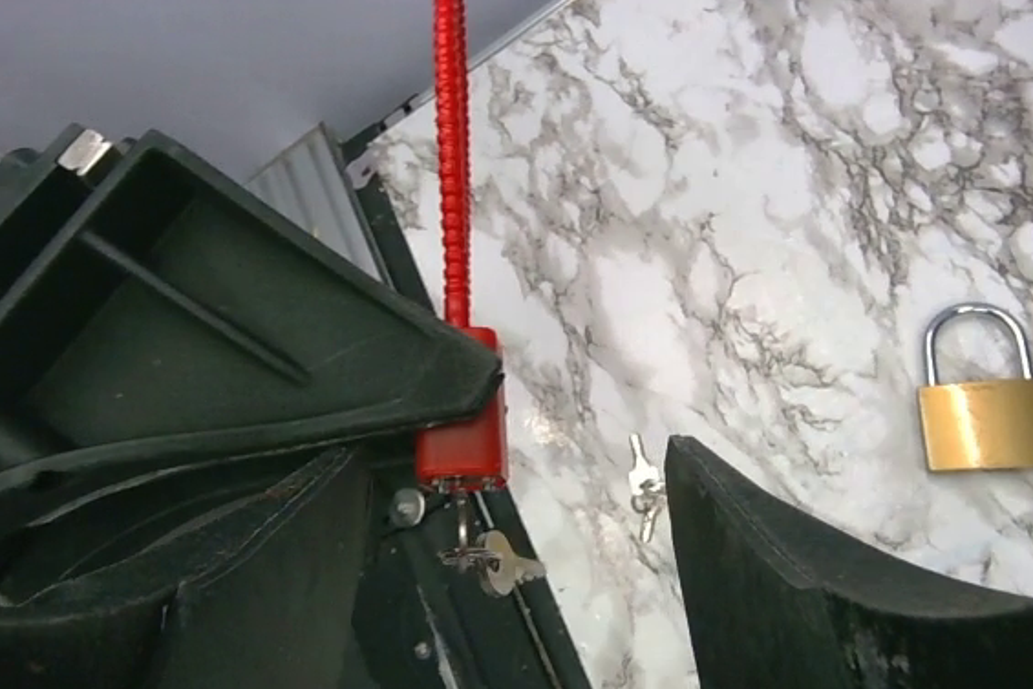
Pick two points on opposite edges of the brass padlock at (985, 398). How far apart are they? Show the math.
Physical size ≈ 9.9 cm
Opposite edges: (972, 304), (996, 469)
Size in pixels = √((996 − 972)² + (469 − 304)²) = 167 px
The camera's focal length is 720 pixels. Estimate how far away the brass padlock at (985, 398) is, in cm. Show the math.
Distance = focal length × physical size ÷ size in pixels = 720 × 9.9 ÷ 167 = 42.7 cm
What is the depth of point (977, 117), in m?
0.463
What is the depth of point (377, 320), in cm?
14.1
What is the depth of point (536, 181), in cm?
57.7
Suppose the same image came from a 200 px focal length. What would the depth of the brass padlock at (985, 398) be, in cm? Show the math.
Distance = focal length × physical size ÷ size in pixels = 200 × 9.9 ÷ 167 = 11.9 cm
